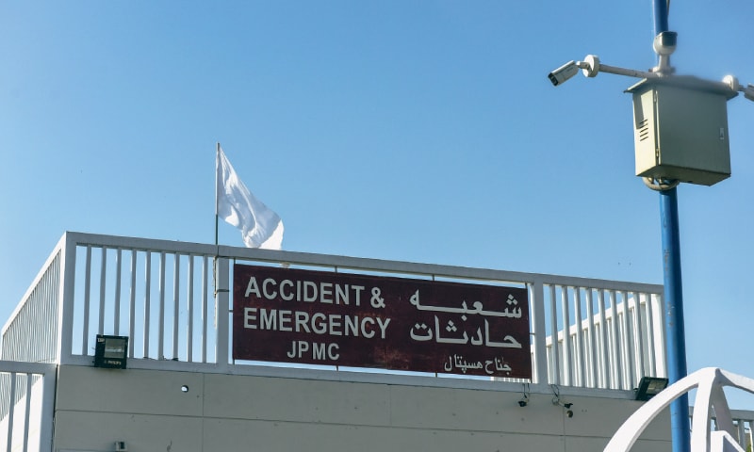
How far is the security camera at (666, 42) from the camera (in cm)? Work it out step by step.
Opposite edges: (666, 31), (666, 56)
Physical size ≈ 22.1 cm
Apparent size = 56 - 31 = 25 px
Focal length ≈ 1210 px
Distance from the camera = focal length · physical size / apparent size = 1210 · 22.1 / 25 = 1069.6 cm
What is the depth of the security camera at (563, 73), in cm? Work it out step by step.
Opposite edges: (549, 81), (579, 64)
Physical size ≈ 29.7 cm
Apparent size = √((579 - 549)² + (81 - 64)²) = 34 px
Distance from the camera = focal length · physical size / apparent size = 1210 · 29.7 / 34 = 1057.0 cm
